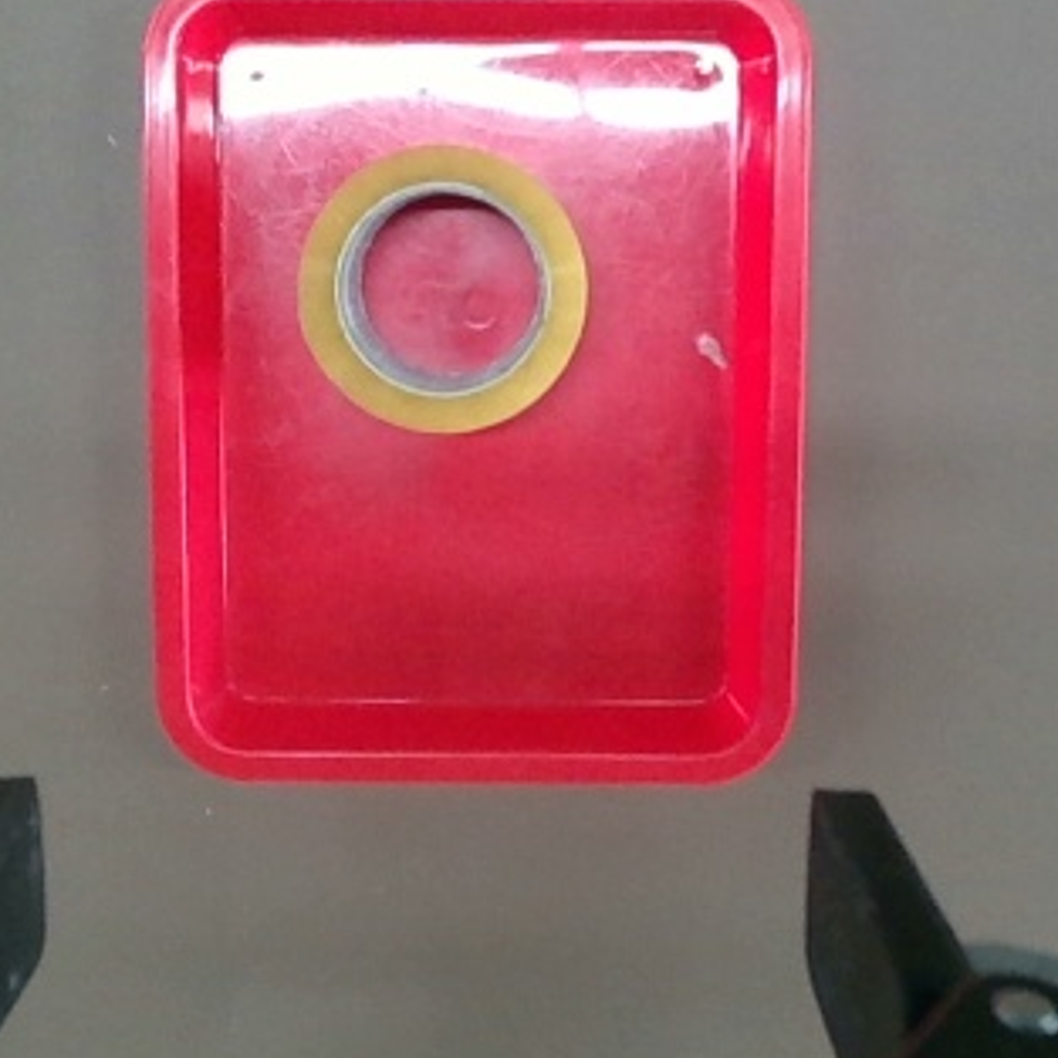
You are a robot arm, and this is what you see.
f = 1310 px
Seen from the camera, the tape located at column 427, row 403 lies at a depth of 51 centimetres.
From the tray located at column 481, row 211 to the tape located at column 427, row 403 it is 9 centimetres.
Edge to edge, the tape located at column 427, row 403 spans 11 centimetres.
